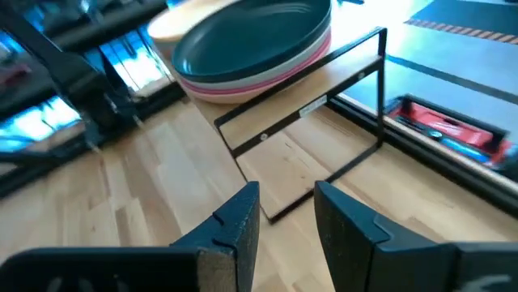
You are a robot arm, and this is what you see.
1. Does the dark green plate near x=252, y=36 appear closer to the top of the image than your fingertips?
yes
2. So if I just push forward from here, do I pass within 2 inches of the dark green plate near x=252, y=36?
no
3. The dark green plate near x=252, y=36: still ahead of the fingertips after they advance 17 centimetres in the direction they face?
yes
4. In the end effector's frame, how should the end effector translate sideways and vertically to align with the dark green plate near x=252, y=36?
1.0 inches left, 2.7 inches up
